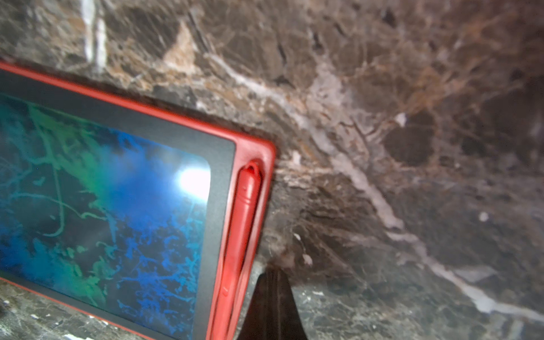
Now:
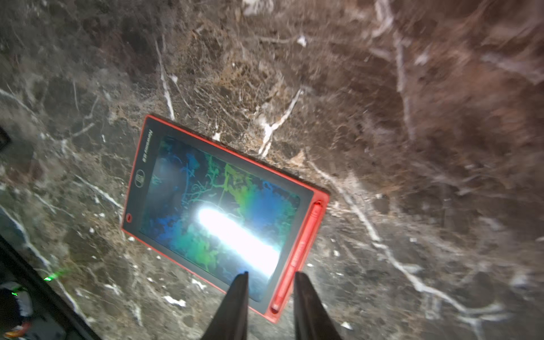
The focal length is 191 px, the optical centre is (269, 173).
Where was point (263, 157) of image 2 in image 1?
[103, 69]
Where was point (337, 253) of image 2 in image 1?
[309, 260]
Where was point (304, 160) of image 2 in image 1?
[198, 54]
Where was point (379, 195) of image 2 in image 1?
[405, 118]
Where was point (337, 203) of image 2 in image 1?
[299, 156]
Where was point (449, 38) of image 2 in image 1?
out of view
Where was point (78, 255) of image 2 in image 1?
out of view
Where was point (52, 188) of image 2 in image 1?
out of view
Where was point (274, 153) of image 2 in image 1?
[121, 52]
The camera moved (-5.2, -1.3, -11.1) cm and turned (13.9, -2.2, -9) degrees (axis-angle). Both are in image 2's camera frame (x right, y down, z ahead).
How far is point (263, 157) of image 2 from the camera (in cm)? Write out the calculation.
Match in image 1: (103, 69)
Lens distortion: small, but non-square pixels can throw off triangulation
Depth by eye ~ 19.8 cm
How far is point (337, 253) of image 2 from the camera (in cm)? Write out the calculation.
Match in image 1: (309, 260)
Lens distortion: small, but non-square pixels can throw off triangulation
Depth by eye ~ 18.6 cm
